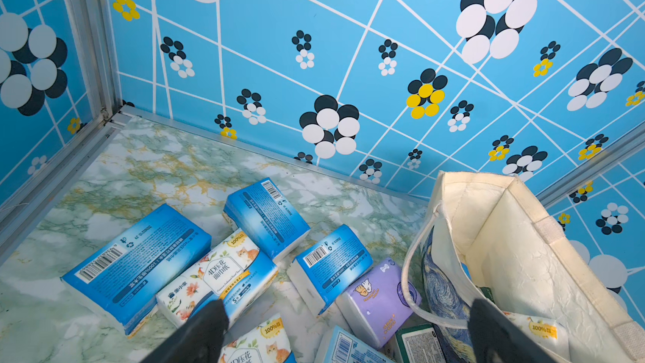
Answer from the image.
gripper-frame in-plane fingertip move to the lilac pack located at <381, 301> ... 2.7 in to the right / 12.4 in down
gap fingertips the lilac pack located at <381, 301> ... 15.9 in
